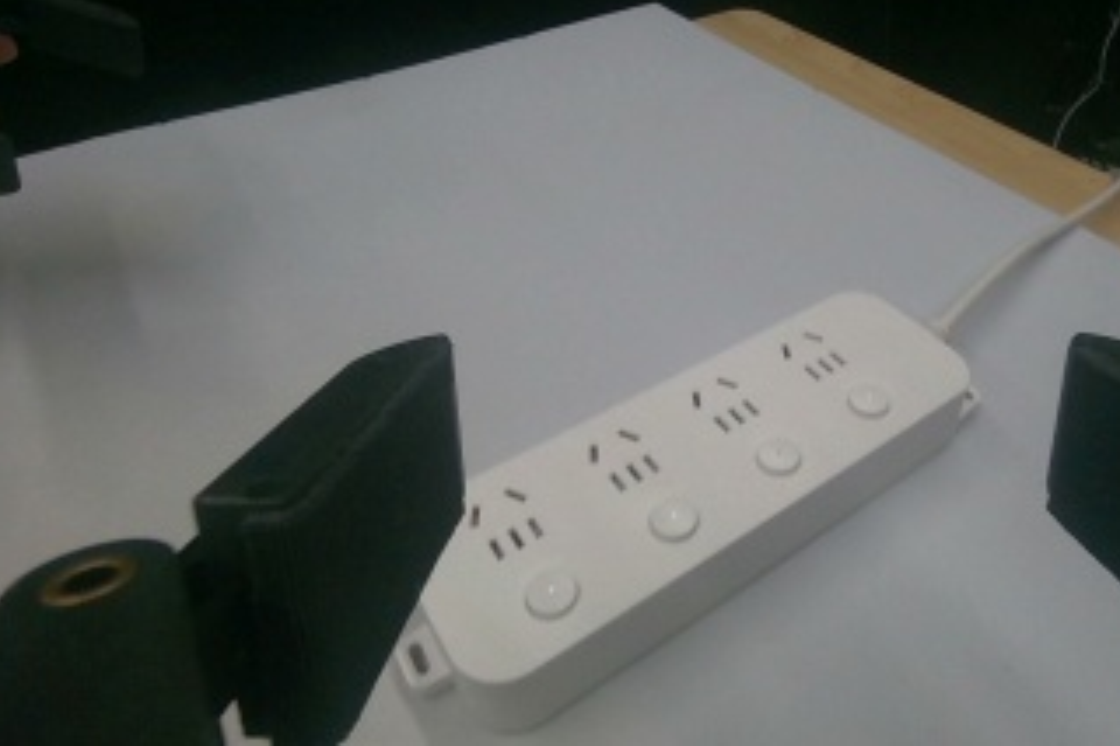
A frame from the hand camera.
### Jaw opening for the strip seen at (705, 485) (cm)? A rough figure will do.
7cm

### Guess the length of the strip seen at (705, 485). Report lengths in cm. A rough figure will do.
22cm

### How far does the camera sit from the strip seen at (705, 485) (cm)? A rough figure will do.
24cm

